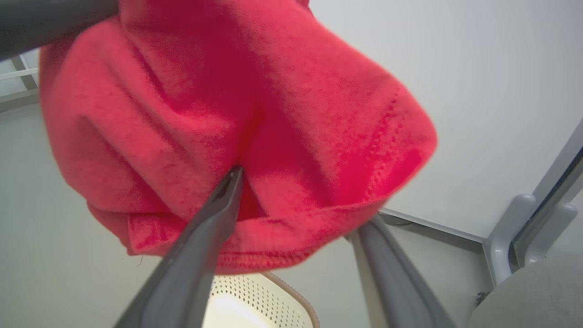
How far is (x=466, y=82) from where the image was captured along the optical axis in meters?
0.445

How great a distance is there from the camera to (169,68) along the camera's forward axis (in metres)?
0.076

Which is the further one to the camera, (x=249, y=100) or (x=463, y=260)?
(x=463, y=260)

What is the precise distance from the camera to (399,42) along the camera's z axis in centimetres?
46.7

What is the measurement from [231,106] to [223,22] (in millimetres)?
26

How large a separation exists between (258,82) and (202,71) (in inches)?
0.85

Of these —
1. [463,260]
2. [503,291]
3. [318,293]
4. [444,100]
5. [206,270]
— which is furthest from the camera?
[463,260]

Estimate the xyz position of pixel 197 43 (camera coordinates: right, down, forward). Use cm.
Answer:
(-3.1, -4.0, 7.5)

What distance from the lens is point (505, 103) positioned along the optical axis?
43.0 centimetres

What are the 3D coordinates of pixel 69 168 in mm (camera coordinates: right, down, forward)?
(-84, 3, 81)

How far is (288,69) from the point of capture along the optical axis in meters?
0.066

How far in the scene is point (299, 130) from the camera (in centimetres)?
7.3

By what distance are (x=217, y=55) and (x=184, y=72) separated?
0.014 metres

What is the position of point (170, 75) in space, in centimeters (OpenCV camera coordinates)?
(-4.2, -3.0, 7.7)

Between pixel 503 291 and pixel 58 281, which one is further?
pixel 58 281

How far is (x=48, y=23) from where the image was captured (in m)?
0.069

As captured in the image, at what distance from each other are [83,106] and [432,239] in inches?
32.90

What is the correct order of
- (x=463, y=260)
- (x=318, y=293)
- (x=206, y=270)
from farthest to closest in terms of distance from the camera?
(x=463, y=260) → (x=318, y=293) → (x=206, y=270)

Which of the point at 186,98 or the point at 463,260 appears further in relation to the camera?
the point at 463,260

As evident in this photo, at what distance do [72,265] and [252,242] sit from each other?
834 millimetres

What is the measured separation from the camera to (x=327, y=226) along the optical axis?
0.070m

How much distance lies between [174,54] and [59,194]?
1.171 m

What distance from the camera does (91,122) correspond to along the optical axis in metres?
0.074
